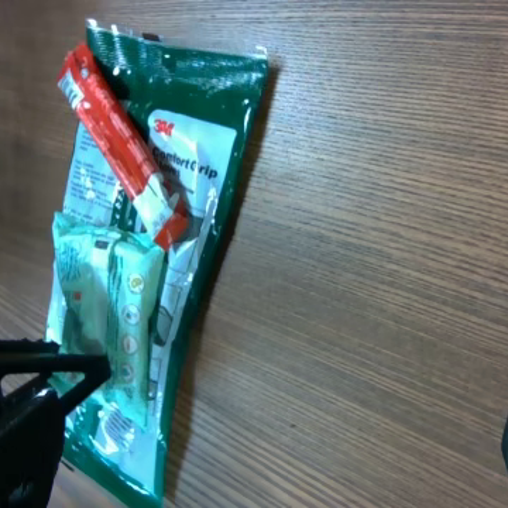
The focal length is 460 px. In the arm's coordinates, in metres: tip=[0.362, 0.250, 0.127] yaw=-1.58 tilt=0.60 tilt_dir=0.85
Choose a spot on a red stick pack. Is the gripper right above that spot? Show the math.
Red stick pack: at (98, 107)
Spot straight below the gripper: (418, 314)
Error right in the image ≈ -0.188 m
Error up in the image ≈ 0.114 m
Image right, in the arm's axes = (cos(yaw), sin(yaw)) = (cos(-1.58), sin(-1.58)) = (-0.009, -1.000)
Image up, in the arm's axes = (-sin(yaw), cos(yaw)) = (1.000, -0.009)
Move = error right * image right + error up * image up = -0.188 * (-0.009, -1.000) + 0.114 * (1.000, -0.009) = (0.116, 0.187) m
Target = tip + move = (0.362, 0.250) + (0.116, 0.187) = (0.478, 0.437) m
Distance to move = sqrt(0.116^2 + 0.187^2) = 0.220 m
Lined up (within 0.02 m)? 0.220 >= 0.02, so no
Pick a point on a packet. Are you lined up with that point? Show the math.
Packet: at (189, 91)
Spot straight below the gripper: (418, 314)
Error right in the image ≈ -0.128 m
Error up in the image ≈ 0.120 m
Image right, in the arm's axes = (cos(yaw), sin(yaw)) = (cos(-1.58), sin(-1.58)) = (-0.009, -1.000)
Image up, in the arm's axes = (-sin(yaw), cos(yaw)) = (1.000, -0.009)
Move = error right * image right + error up * image up = -0.128 * (-0.009, -1.000) + 0.120 * (1.000, -0.009) = (0.121, 0.127) m
Target = tip + move = (0.362, 0.250) + (0.121, 0.127) = (0.483, 0.377) m
Distance to move = sqrt(0.121^2 + 0.127^2) = 0.175 m
Lined up (within 0.02 m)? 0.175 >= 0.02, so no
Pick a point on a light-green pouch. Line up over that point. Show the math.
Light-green pouch: at (107, 258)
Spot straight below the gripper: (418, 314)
Error right in the image ≈ -0.168 m
Error up in the image ≈ 0.022 m
Image right, in the arm's axes = (cos(yaw), sin(yaw)) = (cos(-1.58), sin(-1.58)) = (-0.009, -1.000)
Image up, in the arm's axes = (-sin(yaw), cos(yaw)) = (1.000, -0.009)
Move = error right * image right + error up * image up = -0.168 * (-0.009, -1.000) + 0.022 * (1.000, -0.009) = (0.024, 0.168) m
Target = tip + move = (0.362, 0.250) + (0.024, 0.168) = (0.386, 0.418) m
Distance to move = sqrt(0.024^2 + 0.168^2) = 0.170 m
Already lined up (within 0.02 m)? 0.170 >= 0.02, so no
